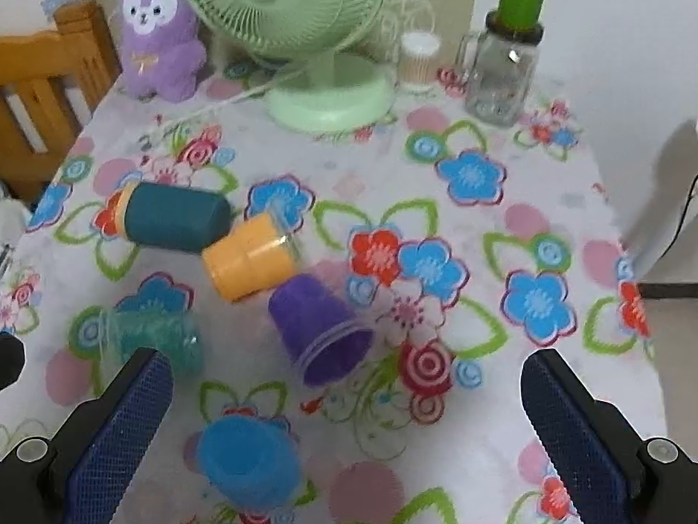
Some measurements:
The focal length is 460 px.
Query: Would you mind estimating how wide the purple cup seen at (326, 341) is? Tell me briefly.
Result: The purple cup seen at (326, 341): about 6.0 cm.
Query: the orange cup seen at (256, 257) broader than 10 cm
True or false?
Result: False.
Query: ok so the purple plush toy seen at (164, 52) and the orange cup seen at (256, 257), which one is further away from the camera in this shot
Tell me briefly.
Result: The purple plush toy is further away.
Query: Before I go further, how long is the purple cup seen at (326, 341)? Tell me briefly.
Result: My estimate is 9.5 cm.
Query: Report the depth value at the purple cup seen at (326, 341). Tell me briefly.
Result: Around 31.9 cm.
